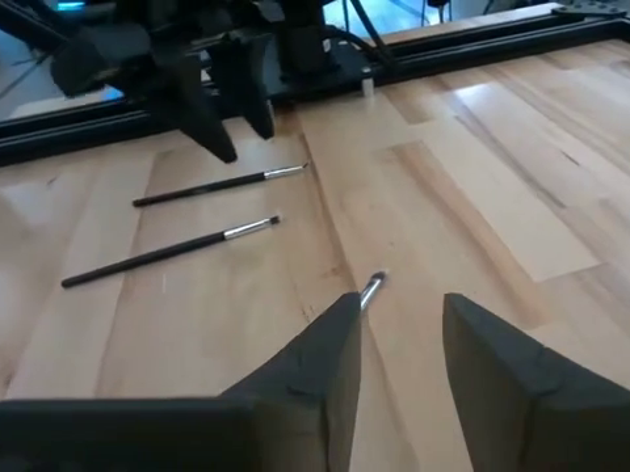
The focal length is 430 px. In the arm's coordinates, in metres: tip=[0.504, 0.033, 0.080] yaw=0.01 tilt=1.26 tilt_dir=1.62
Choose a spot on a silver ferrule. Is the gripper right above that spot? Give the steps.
Silver ferrule: pixel (288, 171)
Going straight down, the gripper lands at: (418, 466)
Gap right in the picture ≈ -0.084 m
Gap up in the picture ≈ 0.229 m
Picture right, in the arm's axes = (cos(yaw), sin(yaw)) = (cos(0.01), sin(0.01)) = (1.000, 0.010)
Picture up, in the arm's axes = (-sin(yaw), cos(yaw)) = (-0.010, 1.000)
Move = gap right × picture right + gap up × picture up = -0.084 × (1.000, 0.010) + 0.229 × (-0.010, 1.000) = (-0.086, 0.228) m
Target = tip + move = (0.504, 0.033) + (-0.086, 0.228) = (0.418, 0.261) m
Length of the move = √((-0.086)² + 0.228²) = 0.244 m
Lined up (within 0.02 m)? 0.244 ≥ 0.02, so no
